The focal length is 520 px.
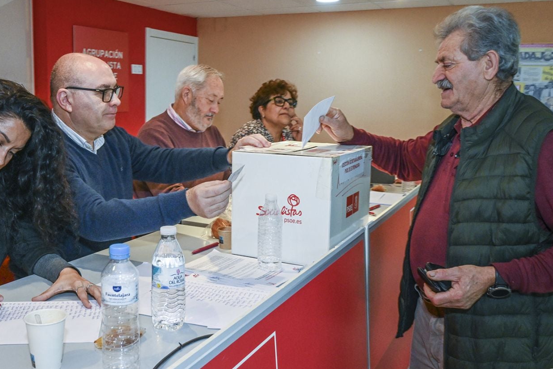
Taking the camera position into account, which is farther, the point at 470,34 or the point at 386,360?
the point at 386,360

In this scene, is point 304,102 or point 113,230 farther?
point 304,102

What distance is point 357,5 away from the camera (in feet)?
18.7

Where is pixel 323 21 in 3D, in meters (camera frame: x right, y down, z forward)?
(0.55, -1.94, 6.19)

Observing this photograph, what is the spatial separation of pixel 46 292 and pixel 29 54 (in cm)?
391

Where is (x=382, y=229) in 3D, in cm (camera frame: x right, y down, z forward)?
(47, 20, 239)

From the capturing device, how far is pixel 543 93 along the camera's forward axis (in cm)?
549

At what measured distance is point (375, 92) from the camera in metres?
6.12

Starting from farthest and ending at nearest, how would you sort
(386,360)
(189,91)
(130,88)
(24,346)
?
(130,88) → (189,91) → (386,360) → (24,346)

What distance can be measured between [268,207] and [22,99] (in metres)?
0.84

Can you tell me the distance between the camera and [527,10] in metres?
5.43

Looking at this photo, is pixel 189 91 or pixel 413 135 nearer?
pixel 189 91

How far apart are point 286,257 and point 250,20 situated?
5.36 meters

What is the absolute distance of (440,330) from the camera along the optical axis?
1.74m

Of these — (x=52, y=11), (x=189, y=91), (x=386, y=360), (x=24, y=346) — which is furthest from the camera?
(x=52, y=11)

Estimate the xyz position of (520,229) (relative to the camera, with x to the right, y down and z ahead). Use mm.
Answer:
(656, 120, 1481)

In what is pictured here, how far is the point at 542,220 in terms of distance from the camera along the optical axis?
1.51m

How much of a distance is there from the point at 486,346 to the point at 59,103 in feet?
5.43

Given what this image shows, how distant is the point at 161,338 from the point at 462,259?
2.88 ft

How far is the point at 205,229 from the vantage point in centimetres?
220

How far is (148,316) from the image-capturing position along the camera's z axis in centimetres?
129

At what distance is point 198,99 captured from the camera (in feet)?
10.6

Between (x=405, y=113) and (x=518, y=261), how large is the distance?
187 inches
